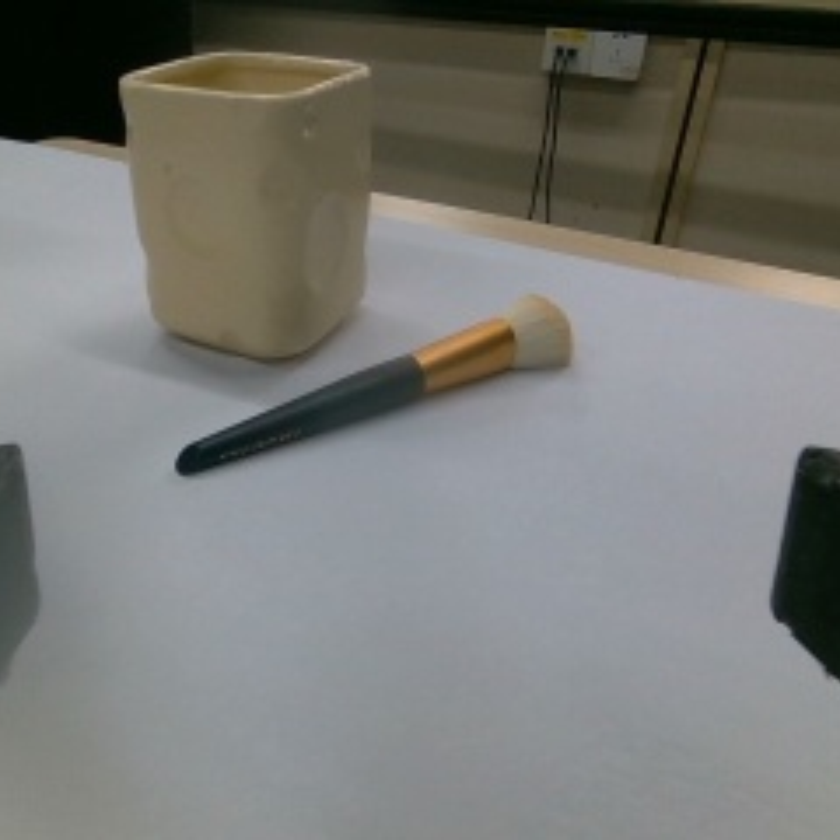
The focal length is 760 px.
1. From the camera's view, does putting your hand on the left side of the copper ferrule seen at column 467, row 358 and pushing move the copper ferrule toward the cup?
(A) yes
(B) no
B
2. If the arm picks up objects in order from the right of the image to the left, which does it grab first, the cup or the copper ferrule?
(A) the copper ferrule
(B) the cup
A
3. If the picture were flipped upside down, would the copper ferrule be above the cup?
(A) yes
(B) no
A
